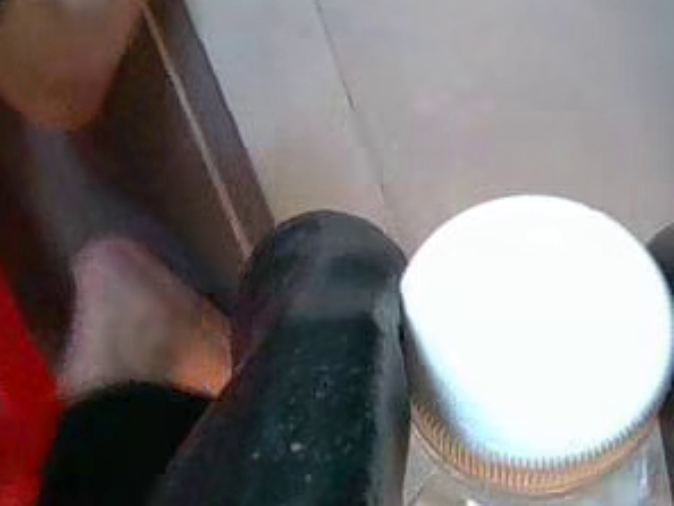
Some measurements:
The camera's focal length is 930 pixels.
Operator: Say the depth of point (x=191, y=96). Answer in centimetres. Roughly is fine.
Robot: 68 cm.
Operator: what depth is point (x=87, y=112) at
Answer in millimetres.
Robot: 663 mm.
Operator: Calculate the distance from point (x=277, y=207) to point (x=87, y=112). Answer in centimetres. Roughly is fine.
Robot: 15 cm.
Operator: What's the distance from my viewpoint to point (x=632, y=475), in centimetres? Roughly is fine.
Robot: 9 cm.
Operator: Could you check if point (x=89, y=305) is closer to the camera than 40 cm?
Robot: No.
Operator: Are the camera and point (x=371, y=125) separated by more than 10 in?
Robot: Yes.
